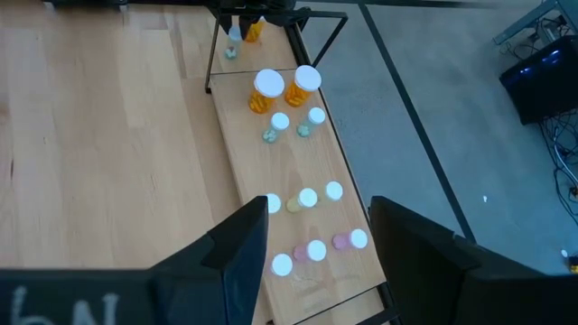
Query: how wide would u say the white cap at (269, 84) is
[cm]
Result: 4.6
Query: Give me the depth of the white cap at (269, 84). [cm]
Result: 43.9
Query: depth from camera for the pink bottle at (352, 239)
[cm]
Result: 40.3
